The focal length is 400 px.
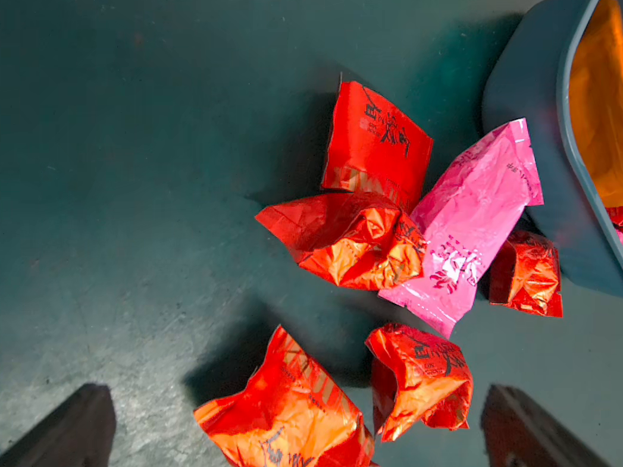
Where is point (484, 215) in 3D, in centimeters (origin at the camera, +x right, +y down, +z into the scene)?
(9.7, -1.1, 22.8)

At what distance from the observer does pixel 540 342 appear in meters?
0.358

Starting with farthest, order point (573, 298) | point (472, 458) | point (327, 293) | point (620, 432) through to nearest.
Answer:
point (620, 432)
point (573, 298)
point (472, 458)
point (327, 293)

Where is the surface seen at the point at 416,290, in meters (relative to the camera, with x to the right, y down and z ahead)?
(0.060, 0.030, 0.237)

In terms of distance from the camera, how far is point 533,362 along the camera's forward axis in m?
0.354

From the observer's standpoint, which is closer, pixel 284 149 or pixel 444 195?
pixel 284 149

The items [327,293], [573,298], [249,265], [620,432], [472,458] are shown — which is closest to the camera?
[249,265]

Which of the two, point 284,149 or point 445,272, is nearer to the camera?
point 284,149

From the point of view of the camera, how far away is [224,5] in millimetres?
181

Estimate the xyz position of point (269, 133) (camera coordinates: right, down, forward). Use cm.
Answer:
(-2.2, -4.9, 20.0)

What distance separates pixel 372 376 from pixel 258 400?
0.261 feet

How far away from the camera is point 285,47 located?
200mm

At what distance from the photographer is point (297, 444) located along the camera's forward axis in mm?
193

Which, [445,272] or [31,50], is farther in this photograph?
[445,272]

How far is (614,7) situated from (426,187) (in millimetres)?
177

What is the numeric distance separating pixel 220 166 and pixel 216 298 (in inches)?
2.34

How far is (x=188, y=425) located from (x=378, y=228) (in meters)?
0.123

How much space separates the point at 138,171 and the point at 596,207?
265 mm

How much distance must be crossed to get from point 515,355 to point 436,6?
10.21 inches

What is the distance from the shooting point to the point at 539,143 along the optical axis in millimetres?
249

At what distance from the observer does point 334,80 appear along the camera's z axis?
8.60 inches

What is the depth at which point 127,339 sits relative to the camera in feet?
0.575

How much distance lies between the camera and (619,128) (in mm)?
266
